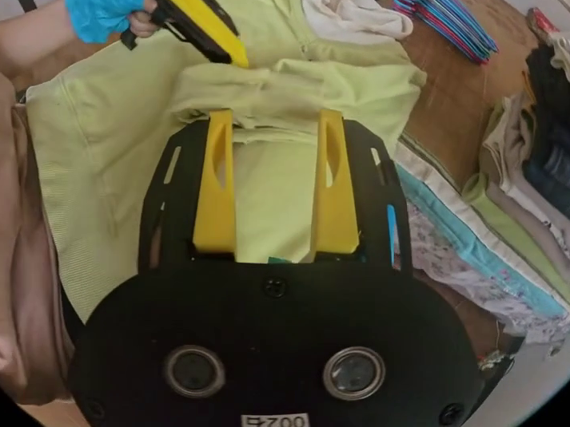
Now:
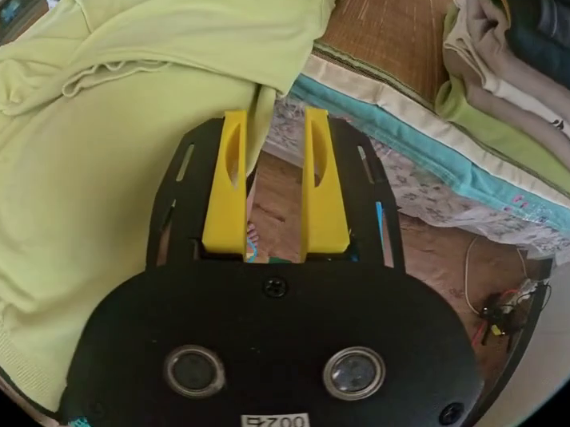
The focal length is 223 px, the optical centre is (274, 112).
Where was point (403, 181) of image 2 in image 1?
[422, 238]
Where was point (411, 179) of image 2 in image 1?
[428, 237]
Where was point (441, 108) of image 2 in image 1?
[467, 193]
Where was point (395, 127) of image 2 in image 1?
[431, 199]
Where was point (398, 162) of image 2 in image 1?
[423, 223]
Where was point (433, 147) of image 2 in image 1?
[452, 219]
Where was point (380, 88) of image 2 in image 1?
[429, 170]
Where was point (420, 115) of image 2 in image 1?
[450, 195]
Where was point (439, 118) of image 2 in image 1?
[463, 200]
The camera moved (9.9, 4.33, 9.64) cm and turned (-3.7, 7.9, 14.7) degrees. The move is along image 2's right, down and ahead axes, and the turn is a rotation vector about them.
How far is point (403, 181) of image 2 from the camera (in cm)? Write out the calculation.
Same point in image 1: (422, 238)
Lens distortion: too large to triangulate
Depth by eye: about 34.5 cm
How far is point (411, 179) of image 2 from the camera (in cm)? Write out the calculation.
Same point in image 1: (428, 237)
Lens distortion: too large to triangulate
Depth by eye: about 32.8 cm
